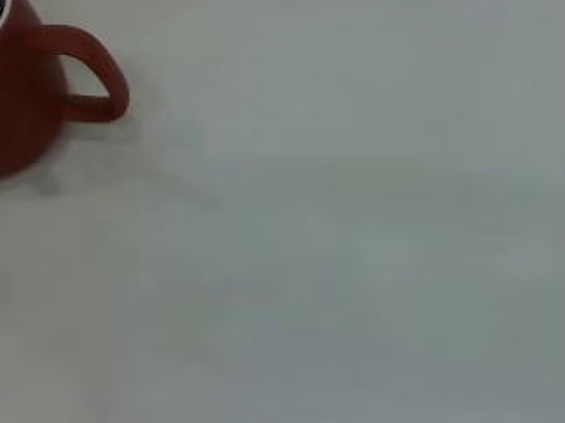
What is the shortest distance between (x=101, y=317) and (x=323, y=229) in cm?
11.7

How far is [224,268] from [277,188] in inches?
2.09

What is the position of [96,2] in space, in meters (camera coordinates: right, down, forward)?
(-0.105, -0.119, 0.635)

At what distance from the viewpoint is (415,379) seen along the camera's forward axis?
50.6 centimetres

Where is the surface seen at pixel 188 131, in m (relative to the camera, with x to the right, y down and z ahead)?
(-0.050, -0.043, 0.587)

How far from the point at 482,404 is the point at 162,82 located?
251mm

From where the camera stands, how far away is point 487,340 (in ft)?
1.68

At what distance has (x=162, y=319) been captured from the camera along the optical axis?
0.53m

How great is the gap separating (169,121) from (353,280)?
0.14m

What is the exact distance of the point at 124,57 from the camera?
24.17 inches

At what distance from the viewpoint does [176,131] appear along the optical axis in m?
0.59

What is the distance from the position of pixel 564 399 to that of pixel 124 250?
9.02 inches

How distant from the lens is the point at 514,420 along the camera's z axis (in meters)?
0.49

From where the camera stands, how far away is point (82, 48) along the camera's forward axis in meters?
0.54

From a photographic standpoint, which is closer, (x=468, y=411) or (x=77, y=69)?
(x=468, y=411)

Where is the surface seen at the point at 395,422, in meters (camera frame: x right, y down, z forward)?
(0.052, 0.098, 0.496)

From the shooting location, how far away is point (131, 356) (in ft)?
1.71

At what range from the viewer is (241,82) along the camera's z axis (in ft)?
1.97

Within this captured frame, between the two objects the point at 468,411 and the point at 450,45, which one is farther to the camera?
the point at 450,45

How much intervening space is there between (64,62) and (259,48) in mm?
106
